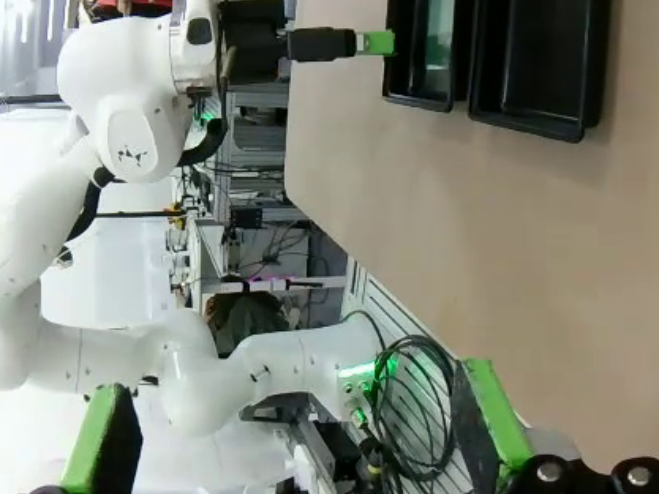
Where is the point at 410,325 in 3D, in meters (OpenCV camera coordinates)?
(0.134, 0.131, 0.937)

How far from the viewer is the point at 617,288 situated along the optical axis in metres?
0.36

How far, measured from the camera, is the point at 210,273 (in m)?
2.81

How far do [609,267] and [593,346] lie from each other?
0.195ft

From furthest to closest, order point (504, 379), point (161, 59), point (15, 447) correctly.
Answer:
1. point (15, 447)
2. point (161, 59)
3. point (504, 379)

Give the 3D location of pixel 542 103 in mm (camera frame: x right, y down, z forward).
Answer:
(167, -111, 415)

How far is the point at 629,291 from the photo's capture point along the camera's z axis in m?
0.35

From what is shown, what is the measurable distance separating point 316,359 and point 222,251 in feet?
8.02

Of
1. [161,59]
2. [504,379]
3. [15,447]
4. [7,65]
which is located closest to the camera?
[504,379]

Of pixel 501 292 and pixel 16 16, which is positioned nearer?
pixel 501 292

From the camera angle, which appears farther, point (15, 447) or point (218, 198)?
point (15, 447)

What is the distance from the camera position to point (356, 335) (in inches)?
40.65

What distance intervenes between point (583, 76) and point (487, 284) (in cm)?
22.0

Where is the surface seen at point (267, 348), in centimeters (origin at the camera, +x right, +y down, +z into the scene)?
(-10.6, 17.5, 97.5)

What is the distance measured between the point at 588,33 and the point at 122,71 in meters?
0.42

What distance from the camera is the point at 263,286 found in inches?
111.14

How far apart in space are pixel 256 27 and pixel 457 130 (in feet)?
0.72

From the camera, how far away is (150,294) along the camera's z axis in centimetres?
287.6

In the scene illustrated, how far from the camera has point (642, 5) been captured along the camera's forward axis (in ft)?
1.03

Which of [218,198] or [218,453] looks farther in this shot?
[218,453]

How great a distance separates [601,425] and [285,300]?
3.10 meters

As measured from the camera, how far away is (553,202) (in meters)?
0.41

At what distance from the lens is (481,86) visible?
453 millimetres
